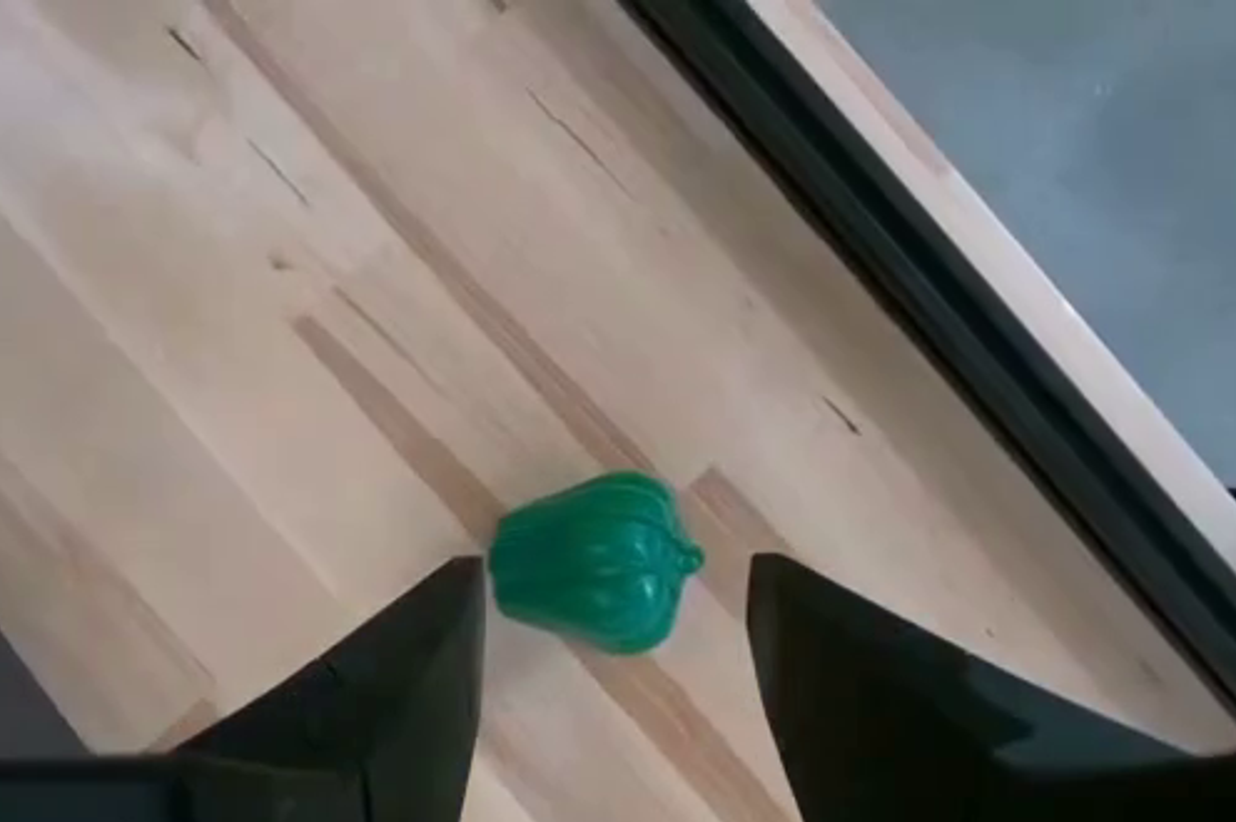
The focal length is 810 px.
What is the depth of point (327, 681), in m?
0.070
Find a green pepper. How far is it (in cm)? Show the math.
Location: (594, 551)
Opposite edges: (505, 521), (684, 582)
Span in the image = √((684 − 505)² + (582 − 521)²) = 189 px
Actual span ≈ 5.1 cm
Depth = focal length × actual span ÷ span in the image = 810 × 5.1 ÷ 189 = 21.9 cm
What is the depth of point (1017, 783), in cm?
5.4
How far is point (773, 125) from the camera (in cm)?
23.5
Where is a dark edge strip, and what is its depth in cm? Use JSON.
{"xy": [831, 175], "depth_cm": 23.1}
